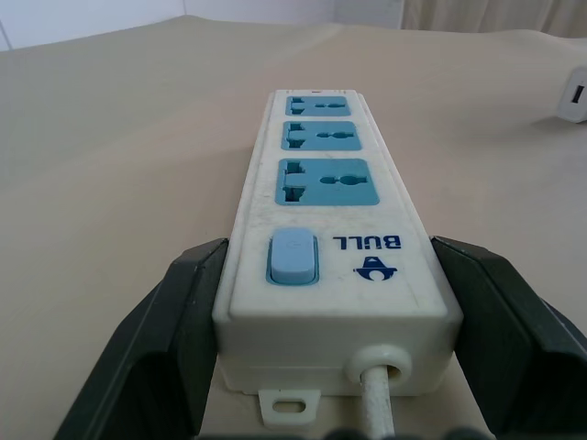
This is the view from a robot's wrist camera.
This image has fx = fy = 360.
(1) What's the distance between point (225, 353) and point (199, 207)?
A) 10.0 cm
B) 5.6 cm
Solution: A
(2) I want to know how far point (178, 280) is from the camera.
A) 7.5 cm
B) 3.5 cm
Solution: A
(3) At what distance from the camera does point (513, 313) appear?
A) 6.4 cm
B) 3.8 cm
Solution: A
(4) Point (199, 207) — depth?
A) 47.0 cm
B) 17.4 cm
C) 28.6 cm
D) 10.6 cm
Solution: B
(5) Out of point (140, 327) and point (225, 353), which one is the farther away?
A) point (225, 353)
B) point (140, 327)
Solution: A
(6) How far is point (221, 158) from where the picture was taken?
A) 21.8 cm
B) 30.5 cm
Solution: A
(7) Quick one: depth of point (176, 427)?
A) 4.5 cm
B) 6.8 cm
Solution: B
